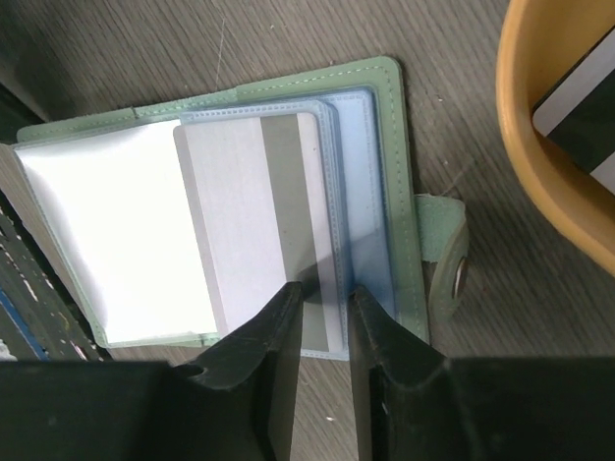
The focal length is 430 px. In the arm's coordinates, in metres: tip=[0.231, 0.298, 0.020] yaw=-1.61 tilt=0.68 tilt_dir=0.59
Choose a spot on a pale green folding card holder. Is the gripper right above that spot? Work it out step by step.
Pale green folding card holder: at (426, 231)
Spot straight below the gripper: (322, 292)
Gap right in the image ≈ 0.033 m
Gap up in the image ≈ 0.024 m
Image right, in the arm's axes = (cos(yaw), sin(yaw)) = (cos(-1.61), sin(-1.61)) = (-0.039, -0.999)
Image up, in the arm's axes = (-sin(yaw), cos(yaw)) = (0.999, -0.039)
Move = gap right * image right + gap up * image up = 0.033 * (-0.039, -0.999) + 0.024 * (0.999, -0.039) = (0.023, -0.034) m
Target = tip + move = (0.231, 0.298) + (0.023, -0.034) = (0.254, 0.264) m
Distance to move = sqrt(0.023^2 + (-0.034)^2) = 0.041 m
Lined up (within 0.02 m)? 0.041 >= 0.02, so no
